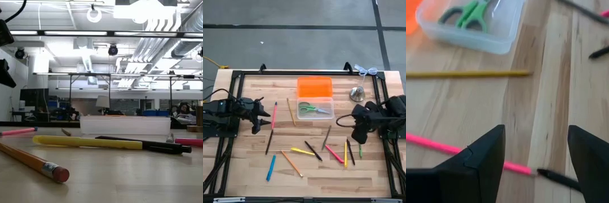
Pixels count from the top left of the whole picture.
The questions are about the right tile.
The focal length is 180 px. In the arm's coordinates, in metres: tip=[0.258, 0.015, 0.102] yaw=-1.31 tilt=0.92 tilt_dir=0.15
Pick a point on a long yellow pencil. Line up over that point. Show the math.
Long yellow pencil: pixel (457, 73)
Going straight down, the gripper lands at: (519, 171)
Error right in the picture ≈ -0.086 m
Error up in the picture ≈ 0.117 m
Picture right, in the arm's axes = (cos(yaw), sin(yaw)) = (cos(-1.31), sin(-1.31)) = (0.258, -0.966)
Picture up, in the arm's axes = (-sin(yaw), cos(yaw)) = (0.966, 0.258)
Move = error right * picture right + error up * picture up = -0.086 * (0.258, -0.966) + 0.117 * (0.966, 0.258) = (0.091, 0.113) m
Target = tip + move = (0.258, 0.015) + (0.091, 0.113) = (0.349, 0.128) m
Distance to move = sqrt(0.091^2 + 0.113^2) = 0.145 m
Lined up before the move (within 0.02 m)? 0.145 >= 0.02, so no
